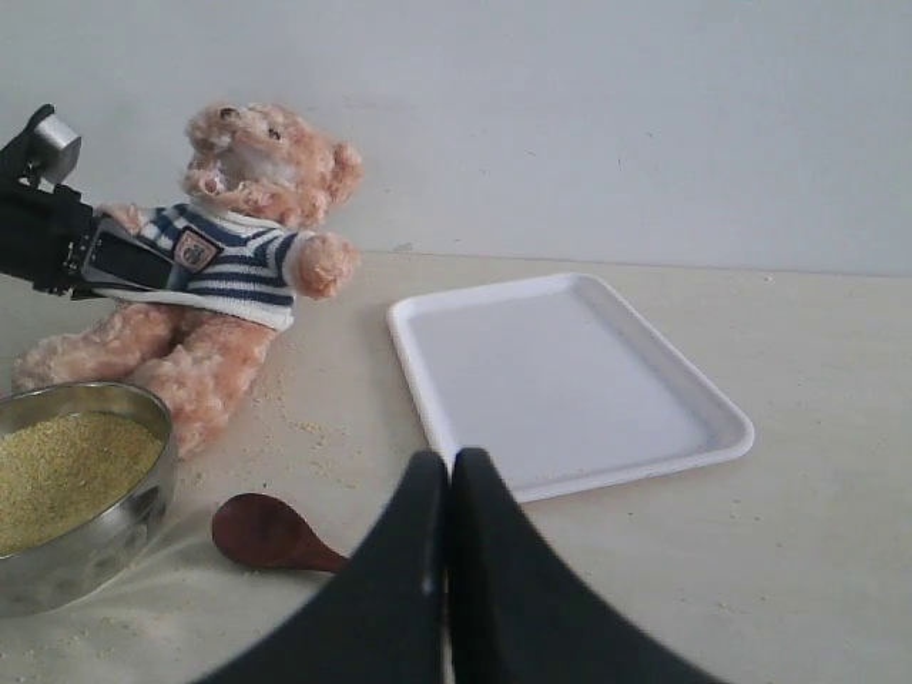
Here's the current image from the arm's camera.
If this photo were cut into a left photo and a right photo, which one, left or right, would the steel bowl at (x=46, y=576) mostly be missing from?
Right.
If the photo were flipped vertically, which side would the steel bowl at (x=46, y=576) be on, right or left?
Left.
